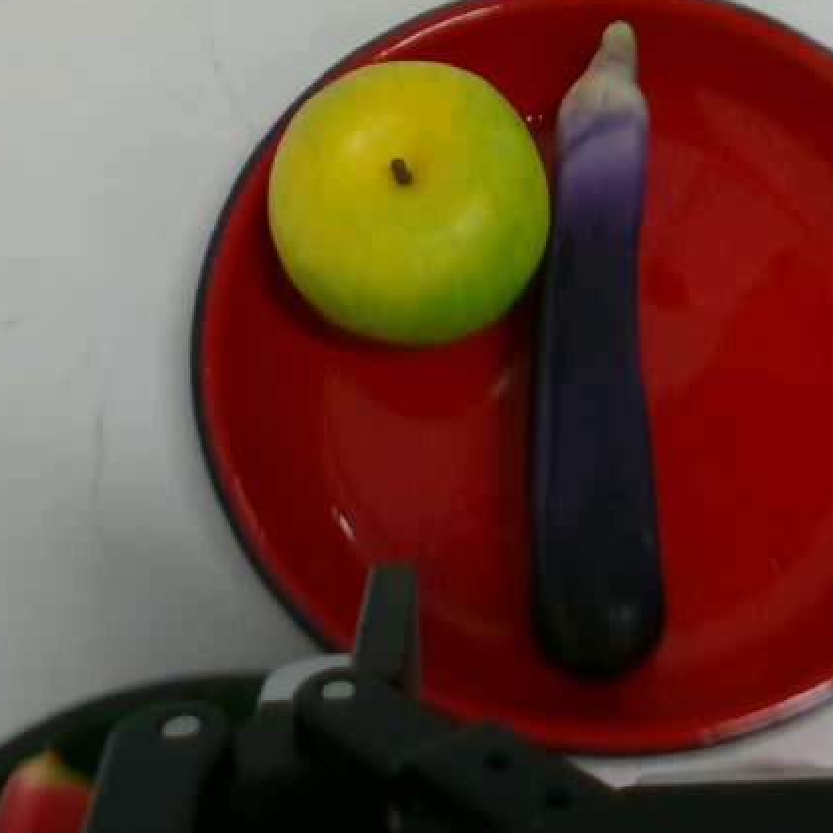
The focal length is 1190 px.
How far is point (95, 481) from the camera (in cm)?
36.7
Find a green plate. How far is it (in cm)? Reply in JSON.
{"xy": [88, 723], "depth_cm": 30.8}
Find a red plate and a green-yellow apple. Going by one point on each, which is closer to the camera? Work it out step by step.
Red plate: pixel (798, 369), depth ≈ 37.2 cm
Green-yellow apple: pixel (406, 200), depth ≈ 31.9 cm
Comparison: 31.9 < 37.2
Closer to the camera: green-yellow apple
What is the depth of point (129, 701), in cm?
31.4
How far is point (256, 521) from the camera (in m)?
0.327
